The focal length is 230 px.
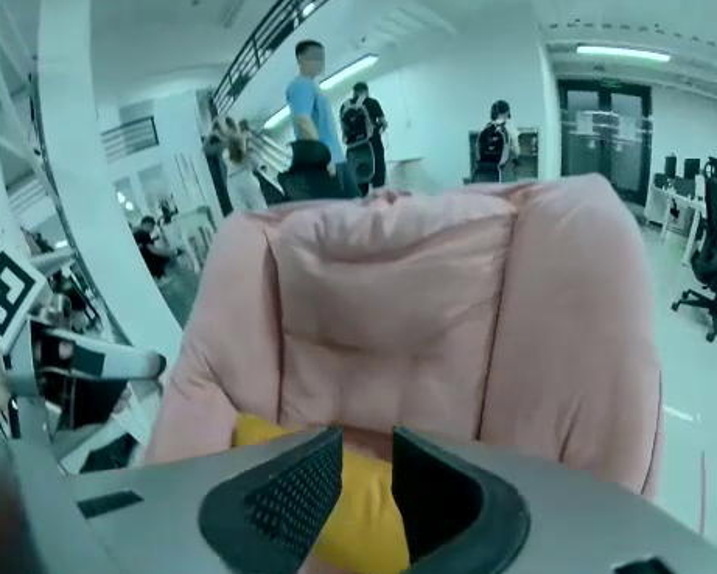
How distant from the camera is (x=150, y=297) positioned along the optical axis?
87.0 centimetres

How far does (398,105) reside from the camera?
293.1cm

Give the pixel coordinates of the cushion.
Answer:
(364, 526)

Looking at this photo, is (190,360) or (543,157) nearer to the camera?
(190,360)

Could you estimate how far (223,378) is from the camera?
1.044 ft

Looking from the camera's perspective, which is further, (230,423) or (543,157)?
(543,157)

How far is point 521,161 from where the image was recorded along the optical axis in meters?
2.17

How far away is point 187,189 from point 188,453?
332.3cm

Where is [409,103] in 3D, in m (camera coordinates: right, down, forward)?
(0.680, -2.574, 2.836)

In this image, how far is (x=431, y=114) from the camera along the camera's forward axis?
2735 millimetres

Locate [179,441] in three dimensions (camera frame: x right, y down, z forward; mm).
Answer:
(-238, 193, 225)

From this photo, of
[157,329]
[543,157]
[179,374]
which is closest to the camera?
[179,374]

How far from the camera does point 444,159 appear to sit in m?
2.88

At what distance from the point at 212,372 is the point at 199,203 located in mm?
3131

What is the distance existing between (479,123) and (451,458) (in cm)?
347.0

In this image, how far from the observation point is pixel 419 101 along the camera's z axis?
9.034 ft

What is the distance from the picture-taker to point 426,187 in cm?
314.7

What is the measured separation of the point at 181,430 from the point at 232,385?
10.2 cm
